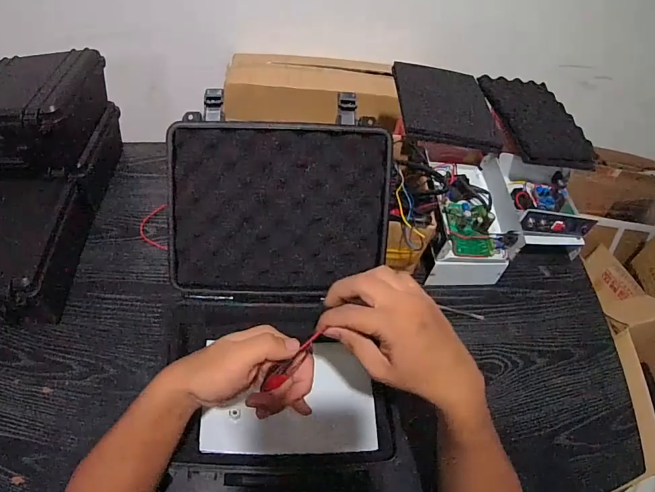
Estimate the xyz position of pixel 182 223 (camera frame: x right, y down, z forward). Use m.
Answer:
(-0.178, -0.026, 0.483)

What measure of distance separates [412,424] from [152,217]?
0.54 metres

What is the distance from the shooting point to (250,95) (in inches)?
38.90

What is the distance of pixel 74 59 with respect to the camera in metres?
0.56

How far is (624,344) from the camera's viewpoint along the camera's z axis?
2.146 ft

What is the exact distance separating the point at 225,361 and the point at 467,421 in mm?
228

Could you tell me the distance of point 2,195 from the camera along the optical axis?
51.9 centimetres

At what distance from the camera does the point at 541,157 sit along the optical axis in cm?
67.2

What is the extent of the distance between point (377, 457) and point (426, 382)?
0.584ft

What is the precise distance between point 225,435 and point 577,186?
4.965ft

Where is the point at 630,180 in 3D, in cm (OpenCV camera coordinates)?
(133.7, -24.3, 142.2)

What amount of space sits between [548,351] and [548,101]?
511mm

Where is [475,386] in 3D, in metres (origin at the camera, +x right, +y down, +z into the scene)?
(0.138, 0.131, 0.350)

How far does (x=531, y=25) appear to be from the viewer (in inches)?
76.93

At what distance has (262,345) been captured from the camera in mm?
318

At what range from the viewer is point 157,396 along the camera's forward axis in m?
0.32

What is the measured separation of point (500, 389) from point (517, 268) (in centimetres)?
24.9

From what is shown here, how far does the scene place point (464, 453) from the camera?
1.164 feet

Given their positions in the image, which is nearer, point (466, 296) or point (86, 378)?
point (86, 378)

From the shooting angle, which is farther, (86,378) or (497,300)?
(497,300)
